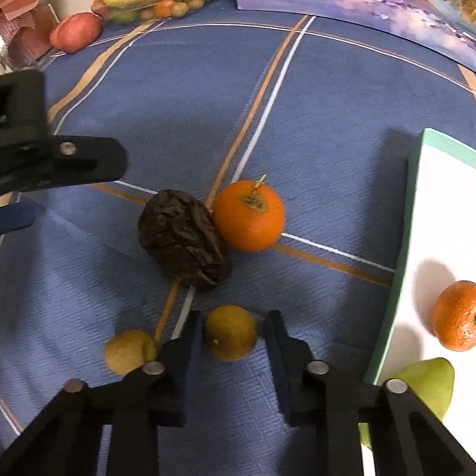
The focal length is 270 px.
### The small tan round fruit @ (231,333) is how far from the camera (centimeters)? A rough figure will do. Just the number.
11

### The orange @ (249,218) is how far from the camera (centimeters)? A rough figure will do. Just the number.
12

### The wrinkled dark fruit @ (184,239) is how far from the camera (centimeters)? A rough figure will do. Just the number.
12

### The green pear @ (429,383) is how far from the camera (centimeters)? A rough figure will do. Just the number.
8

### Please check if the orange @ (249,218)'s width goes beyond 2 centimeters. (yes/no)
yes

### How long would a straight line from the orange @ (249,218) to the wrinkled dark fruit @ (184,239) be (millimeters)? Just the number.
30

